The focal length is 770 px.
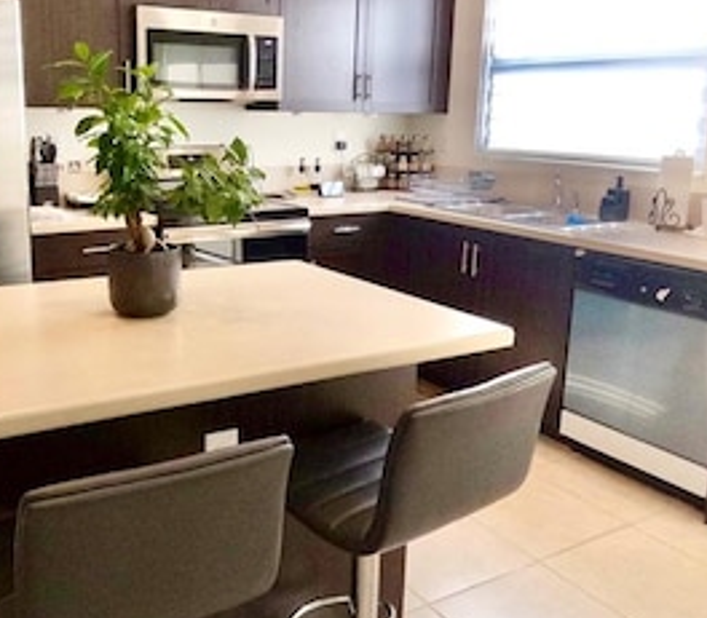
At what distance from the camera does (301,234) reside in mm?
3676

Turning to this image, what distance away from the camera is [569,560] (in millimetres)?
2575

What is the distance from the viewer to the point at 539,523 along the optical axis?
2.79 metres

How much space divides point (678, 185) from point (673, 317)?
75 cm

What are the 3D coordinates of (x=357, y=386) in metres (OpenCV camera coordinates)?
(0.00, 0.18, 1.83)

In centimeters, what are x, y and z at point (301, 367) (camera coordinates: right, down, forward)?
(-10, 10, 139)

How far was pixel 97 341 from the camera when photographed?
1.47 meters

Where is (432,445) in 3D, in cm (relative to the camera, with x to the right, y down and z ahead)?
(12, 22, 131)

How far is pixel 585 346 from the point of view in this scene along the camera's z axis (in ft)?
10.5

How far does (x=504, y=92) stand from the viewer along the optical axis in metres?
4.22

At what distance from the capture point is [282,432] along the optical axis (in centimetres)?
175

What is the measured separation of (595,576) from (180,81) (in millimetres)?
2626

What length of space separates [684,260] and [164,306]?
74.4 inches

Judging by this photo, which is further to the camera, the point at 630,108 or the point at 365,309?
the point at 630,108

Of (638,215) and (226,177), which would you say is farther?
(638,215)

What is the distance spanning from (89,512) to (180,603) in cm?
25

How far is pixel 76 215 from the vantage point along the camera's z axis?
311cm

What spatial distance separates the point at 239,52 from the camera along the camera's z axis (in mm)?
3651

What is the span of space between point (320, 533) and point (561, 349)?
202 centimetres

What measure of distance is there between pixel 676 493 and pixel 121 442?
7.31 ft

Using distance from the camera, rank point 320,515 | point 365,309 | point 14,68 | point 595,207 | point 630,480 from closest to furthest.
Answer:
1. point 320,515
2. point 365,309
3. point 14,68
4. point 630,480
5. point 595,207

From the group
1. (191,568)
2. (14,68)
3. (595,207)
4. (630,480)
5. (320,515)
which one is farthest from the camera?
(595,207)

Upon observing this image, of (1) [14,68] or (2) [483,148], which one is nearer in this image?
(1) [14,68]
